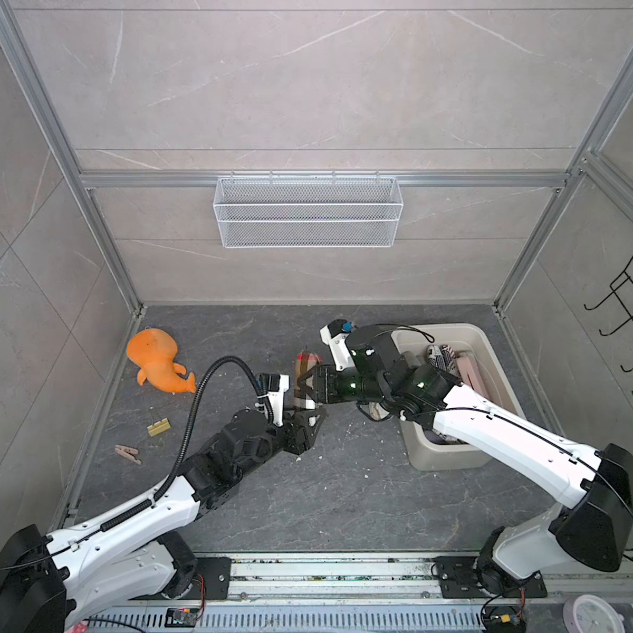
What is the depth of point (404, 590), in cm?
74.3
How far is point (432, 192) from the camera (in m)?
0.99
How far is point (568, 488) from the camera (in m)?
0.43
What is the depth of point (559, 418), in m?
1.03
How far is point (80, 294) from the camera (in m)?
0.98
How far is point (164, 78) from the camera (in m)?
0.78
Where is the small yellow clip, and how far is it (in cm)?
(163, 425), 95.3 cm
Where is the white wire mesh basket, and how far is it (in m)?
(240, 203), 0.938 m
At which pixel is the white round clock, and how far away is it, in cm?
(583, 614), 70.1 cm
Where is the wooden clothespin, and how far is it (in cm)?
(130, 453), 91.2 cm
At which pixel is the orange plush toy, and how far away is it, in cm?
(154, 350), 101.6 cm
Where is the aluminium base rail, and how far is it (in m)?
(274, 592), 0.746 m
